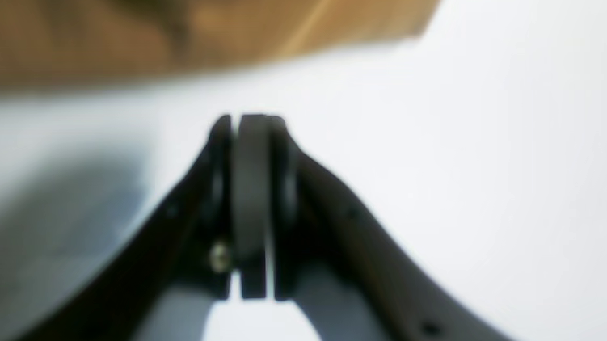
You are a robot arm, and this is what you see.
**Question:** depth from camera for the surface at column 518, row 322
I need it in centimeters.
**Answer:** Around 22.4 cm

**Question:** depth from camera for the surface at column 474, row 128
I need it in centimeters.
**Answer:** Around 17.6 cm

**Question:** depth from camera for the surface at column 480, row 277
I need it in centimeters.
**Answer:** Around 20.8 cm

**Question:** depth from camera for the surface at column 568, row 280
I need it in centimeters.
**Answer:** Around 21.7 cm

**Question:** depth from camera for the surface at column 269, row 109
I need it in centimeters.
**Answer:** Around 15.9 cm

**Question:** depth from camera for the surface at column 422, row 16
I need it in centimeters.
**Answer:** Around 15.5 cm

